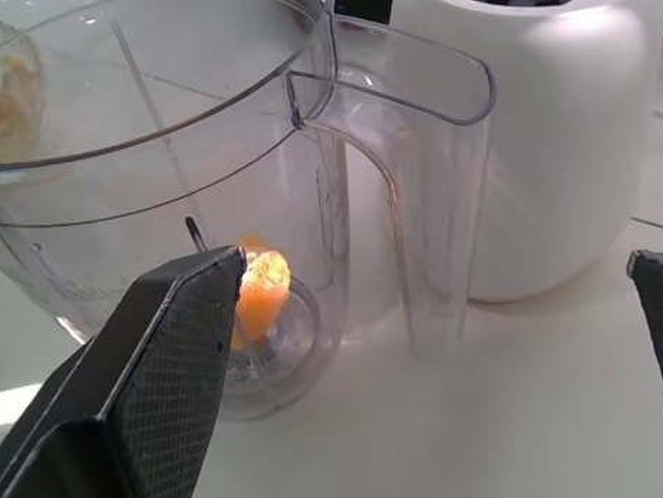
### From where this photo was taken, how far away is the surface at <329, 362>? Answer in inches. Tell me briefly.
Estimated at 11.0 in.

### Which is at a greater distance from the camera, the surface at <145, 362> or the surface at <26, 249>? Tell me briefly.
The surface at <26, 249>.

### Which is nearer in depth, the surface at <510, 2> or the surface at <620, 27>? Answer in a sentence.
The surface at <620, 27> is nearer.

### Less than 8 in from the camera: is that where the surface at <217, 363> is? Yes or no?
Yes

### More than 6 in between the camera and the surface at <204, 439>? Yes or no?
No

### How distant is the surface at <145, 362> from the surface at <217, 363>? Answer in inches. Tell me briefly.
About 1.0 in, straight-line.

